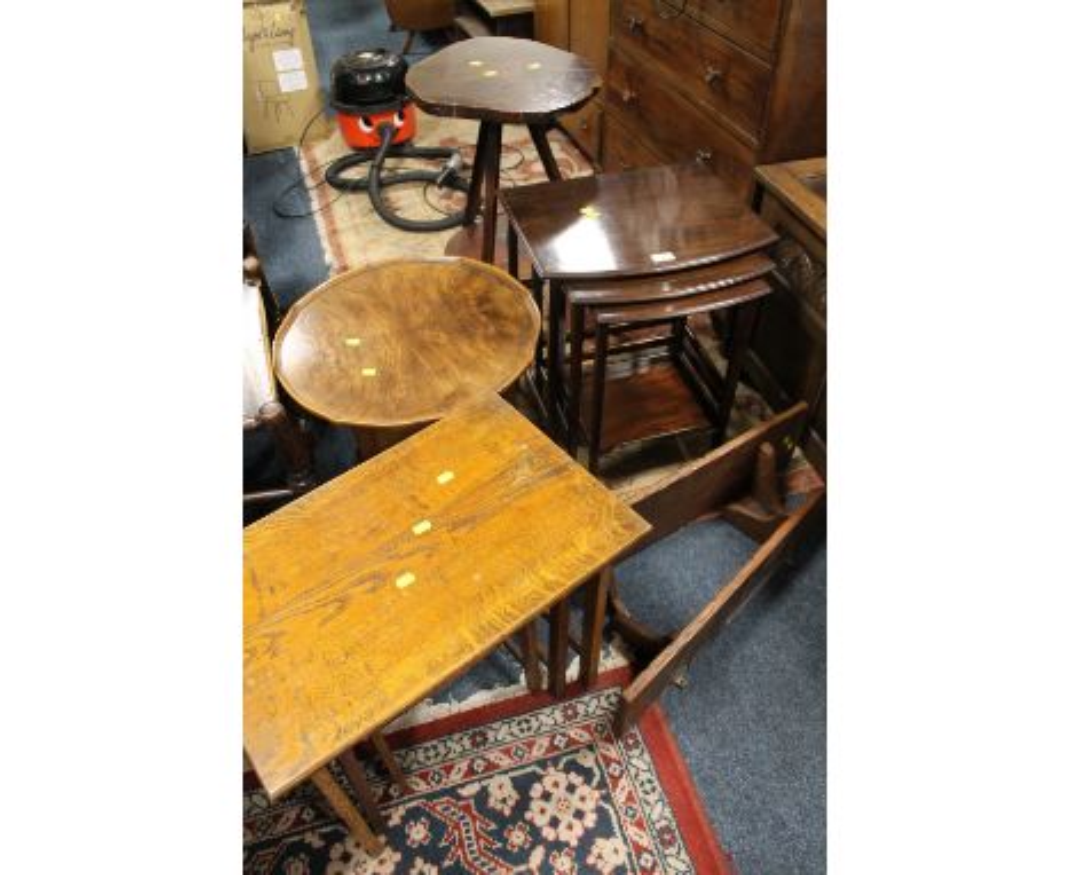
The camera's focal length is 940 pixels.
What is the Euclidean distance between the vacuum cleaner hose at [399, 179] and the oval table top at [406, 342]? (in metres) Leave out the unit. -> 1.40
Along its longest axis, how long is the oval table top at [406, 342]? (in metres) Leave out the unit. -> 0.44
